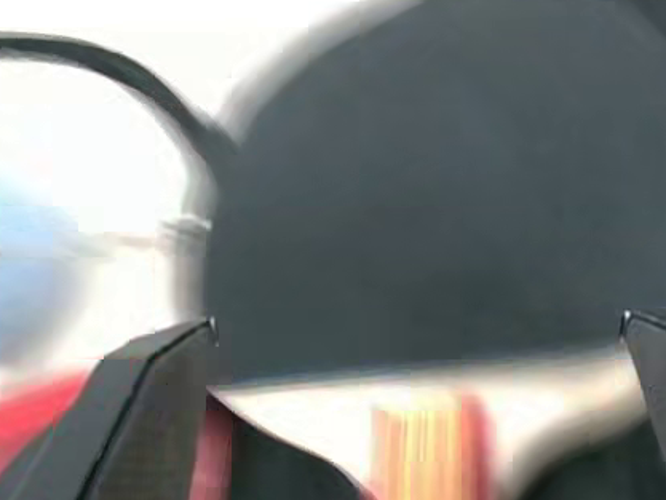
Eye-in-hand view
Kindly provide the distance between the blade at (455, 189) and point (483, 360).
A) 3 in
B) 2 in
B
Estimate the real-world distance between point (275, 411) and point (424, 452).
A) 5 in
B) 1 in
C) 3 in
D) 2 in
D
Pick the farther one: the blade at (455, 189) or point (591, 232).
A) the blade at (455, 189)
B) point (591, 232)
A
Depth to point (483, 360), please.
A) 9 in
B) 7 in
B
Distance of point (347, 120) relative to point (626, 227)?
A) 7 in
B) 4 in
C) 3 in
B
